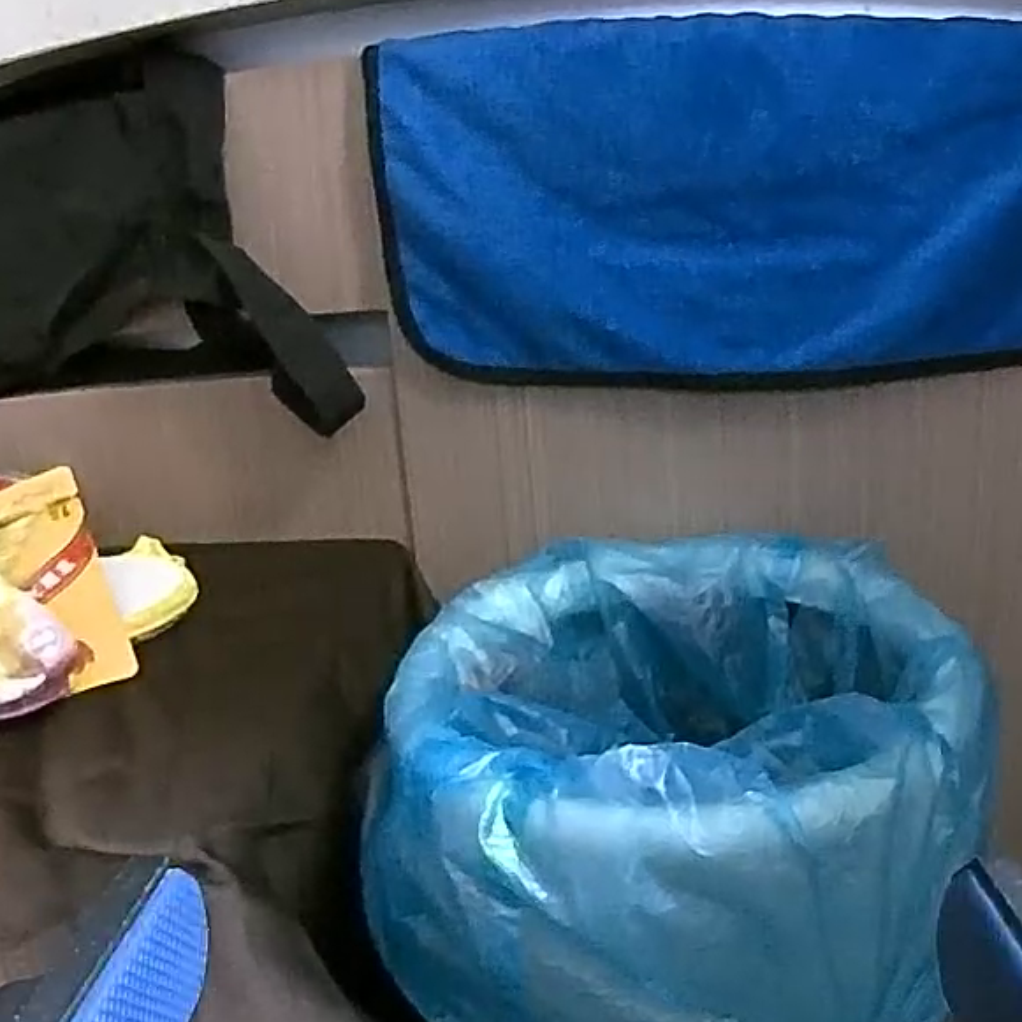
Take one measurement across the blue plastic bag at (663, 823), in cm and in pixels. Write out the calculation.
True size ~ 21.2 cm
Endpoints: (372, 797), (977, 852)
Size in the image = sqrt((977 - 372)**2 + (852 - 797)**2) = 607 px
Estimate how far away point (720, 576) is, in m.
0.49
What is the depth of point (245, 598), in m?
0.51
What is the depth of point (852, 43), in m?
0.43
